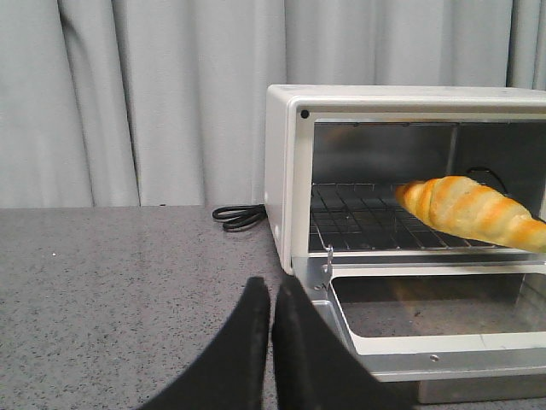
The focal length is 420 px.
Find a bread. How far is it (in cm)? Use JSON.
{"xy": [463, 208], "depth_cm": 39.6}
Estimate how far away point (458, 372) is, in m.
0.287
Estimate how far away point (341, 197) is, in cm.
60.1
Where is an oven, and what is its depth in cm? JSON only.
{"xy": [440, 312], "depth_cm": 41.5}
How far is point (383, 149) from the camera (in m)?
0.624
